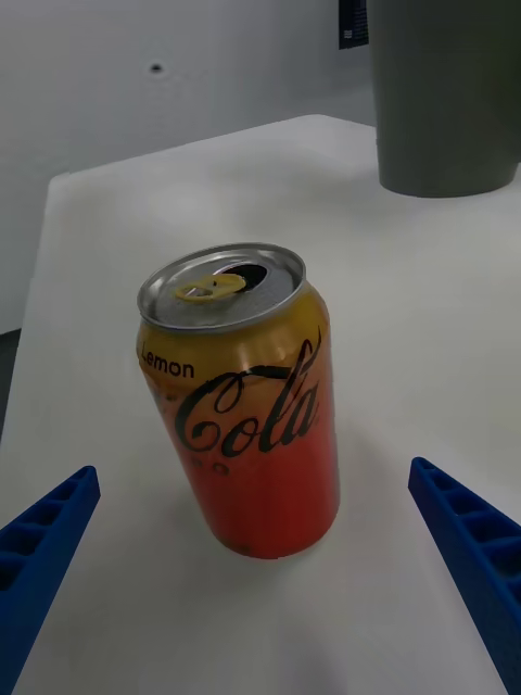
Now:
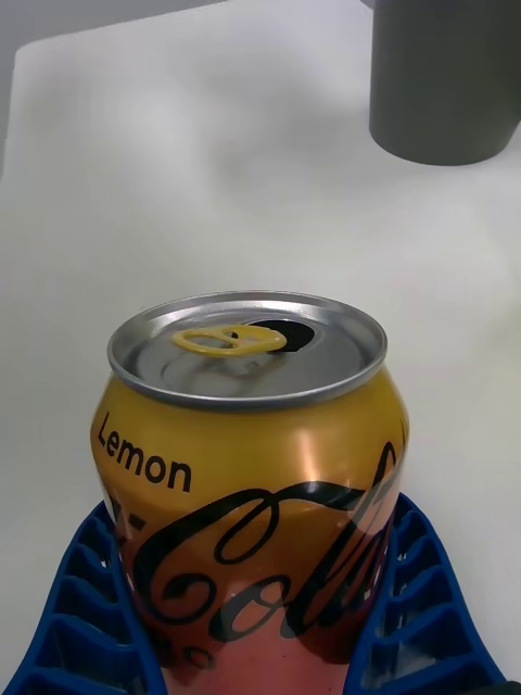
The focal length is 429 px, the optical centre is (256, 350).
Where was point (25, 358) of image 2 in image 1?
[62, 383]
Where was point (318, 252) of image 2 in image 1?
[362, 266]
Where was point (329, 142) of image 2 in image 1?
[346, 195]
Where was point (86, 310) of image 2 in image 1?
[127, 335]
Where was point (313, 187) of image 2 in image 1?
[341, 224]
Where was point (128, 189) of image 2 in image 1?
[160, 245]
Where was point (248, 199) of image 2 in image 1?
[279, 239]
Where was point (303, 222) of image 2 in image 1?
[339, 247]
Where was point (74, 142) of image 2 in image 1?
[103, 223]
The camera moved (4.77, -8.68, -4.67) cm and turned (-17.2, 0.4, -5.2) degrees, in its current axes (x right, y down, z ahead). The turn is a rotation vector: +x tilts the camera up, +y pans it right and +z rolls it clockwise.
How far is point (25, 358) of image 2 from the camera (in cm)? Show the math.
In image 1: (62, 383)
Lens distortion: small
Corrected for the turn = (62, 383) rotated by (17.2, -0.4, 5.2) degrees = (56, 234)
Disparity in y = 234 - 358 = -124 px
Pixels from centre = 234 - 350 = -116 px
Depth = (focal length · move down - pixels from centre · move ahead) / disparity = (429 · (-8.68) - (-116) · (-4.67)) / (-124) = (-3723.72 - 541.72) / (-124) = -4265.44 / (-124) = 34.4 cm
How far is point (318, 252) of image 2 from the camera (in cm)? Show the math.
In image 1: (362, 266)
Lens distortion: small
Corrected for the turn = (362, 266) rotated by (17.2, -0.4, 5.2) degrees = (385, 131)
Disparity in y = 131 - 252 = -121 px
Pixels from centre = 131 - 350 = -219 px
Depth = (focal length · move down - pixels from centre · move ahead) / disparity = (429 · (-8.68) - (-219) · (-4.67)) / (-121) = (-3723.72 - 1022.73) / (-121) = -4746.45 / (-121) = 39.2 cm
